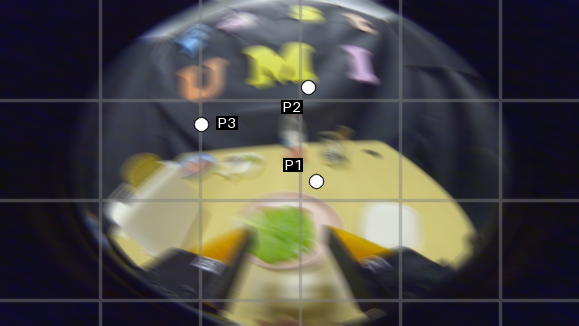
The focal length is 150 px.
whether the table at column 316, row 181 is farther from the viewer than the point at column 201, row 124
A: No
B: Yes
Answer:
A
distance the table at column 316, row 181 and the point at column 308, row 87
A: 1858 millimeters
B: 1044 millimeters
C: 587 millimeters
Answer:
C
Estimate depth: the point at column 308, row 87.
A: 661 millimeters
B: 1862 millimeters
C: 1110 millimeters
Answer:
A
